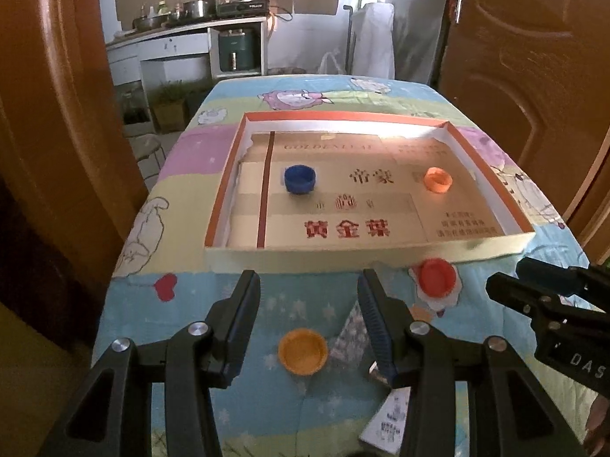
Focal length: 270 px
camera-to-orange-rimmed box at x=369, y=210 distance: 25.1 cm.
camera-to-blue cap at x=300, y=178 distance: 26.1 cm.
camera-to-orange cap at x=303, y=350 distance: 15.1 cm.
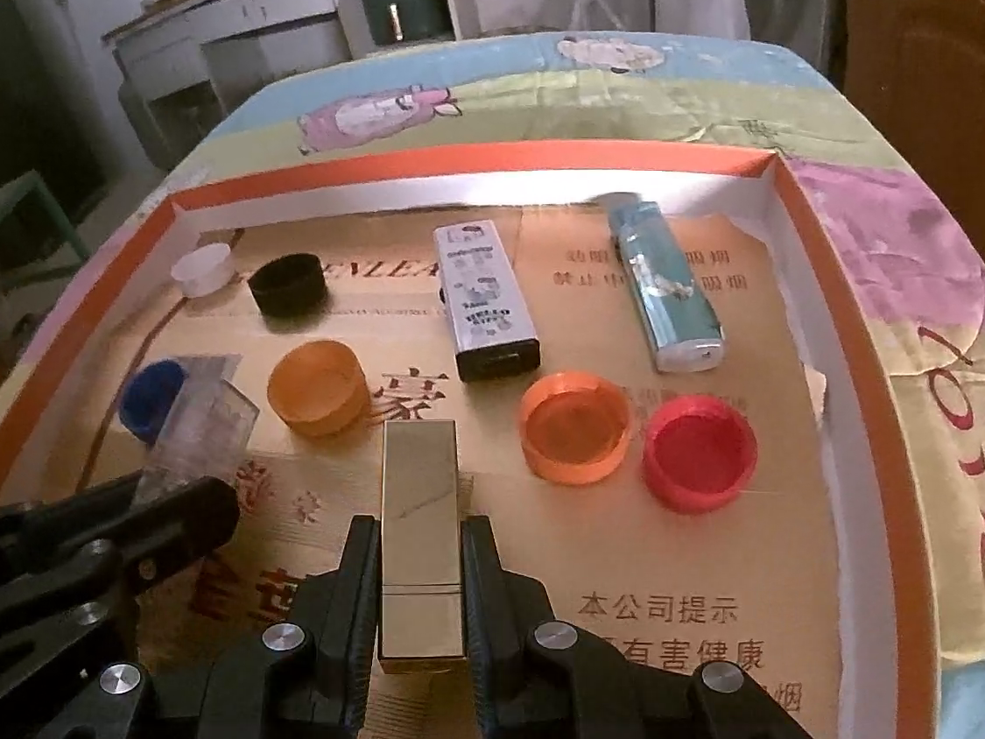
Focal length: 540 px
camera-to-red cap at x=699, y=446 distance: 12.6 cm.
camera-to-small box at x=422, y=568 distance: 10.7 cm.
